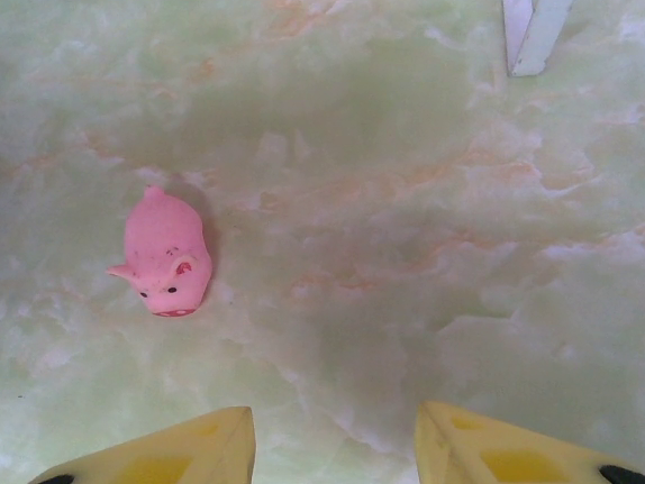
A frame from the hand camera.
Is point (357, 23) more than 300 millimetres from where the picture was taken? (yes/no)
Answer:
No
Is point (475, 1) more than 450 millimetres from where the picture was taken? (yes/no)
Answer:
No
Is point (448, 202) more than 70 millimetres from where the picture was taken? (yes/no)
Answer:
Yes
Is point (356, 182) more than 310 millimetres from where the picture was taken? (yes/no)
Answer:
No
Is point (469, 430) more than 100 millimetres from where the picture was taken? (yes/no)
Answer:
No
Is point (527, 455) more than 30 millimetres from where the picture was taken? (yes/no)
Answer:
Yes
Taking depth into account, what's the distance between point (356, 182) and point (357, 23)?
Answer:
80 millimetres
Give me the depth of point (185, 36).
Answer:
221 millimetres
